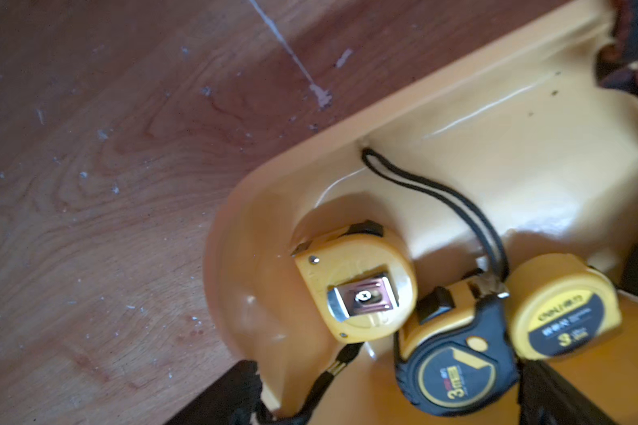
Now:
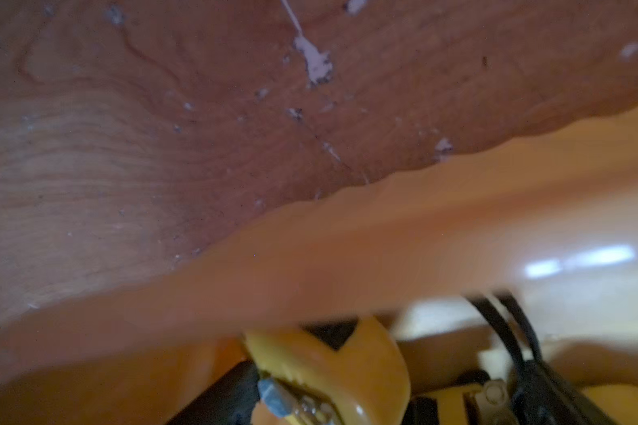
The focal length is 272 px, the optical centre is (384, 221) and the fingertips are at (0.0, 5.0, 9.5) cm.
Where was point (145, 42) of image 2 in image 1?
[223, 103]
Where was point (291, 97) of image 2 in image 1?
[310, 118]
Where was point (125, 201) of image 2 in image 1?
[206, 205]
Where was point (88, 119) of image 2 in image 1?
[186, 154]
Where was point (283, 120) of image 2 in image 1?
[306, 132]
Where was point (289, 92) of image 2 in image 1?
[308, 115]
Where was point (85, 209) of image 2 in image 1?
[178, 217]
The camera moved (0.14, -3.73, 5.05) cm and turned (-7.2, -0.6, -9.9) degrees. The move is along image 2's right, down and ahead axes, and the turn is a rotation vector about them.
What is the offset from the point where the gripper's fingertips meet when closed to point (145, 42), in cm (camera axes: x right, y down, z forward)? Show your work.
Same point in image 1: (223, 103)
Lens distortion: small
With the camera's turn undone = (223, 103) rotated by (7.2, 0.6, 9.9) degrees = (242, 32)
Parallax in x = 242 - 145 = 97 px
Pixels from centre = 242 - 384 = -142 px
Depth = (focal length * move right - pixels from centre * move ahead) / parallax = (272 * 0.14 - (-142) * 5.05) / 97 = (38.08 - (-717.1)) / 97 = 755.18 / 97 = 7.8 cm
Right of the camera ~ -6.9 cm
Down from the camera ~ -4.8 cm
From the fingertips = (right, down, depth) - fingertips = (-6.9, -4.8, 7.8) - (0.0, 5.0, 9.5) = (-6.9, -9.8, -1.7) cm
Between the fingers? no
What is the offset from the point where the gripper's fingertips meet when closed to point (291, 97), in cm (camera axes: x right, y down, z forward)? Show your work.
Same point in image 1: (310, 118)
Lens distortion: small
With the camera's turn undone = (310, 118) rotated by (7.2, 0.6, 9.9) degrees = (332, 65)
Parallax in x = 332 - 291 = 41 px
Pixels from centre = 332 - 384 = -52 px
Depth = (focal length * move right - pixels from centre * move ahead) / parallax = (272 * 0.14 - (-52) * 5.05) / 41 = (38.08 - (-262.6)) / 41 = 300.68 / 41 = 7.3 cm
Right of the camera ~ -2.5 cm
Down from the camera ~ -3.1 cm
From the fingertips = (right, down, depth) - fingertips = (-2.5, -3.1, 7.3) - (0.0, 5.0, 9.5) = (-2.5, -8.1, -2.2) cm
Between the fingers? no
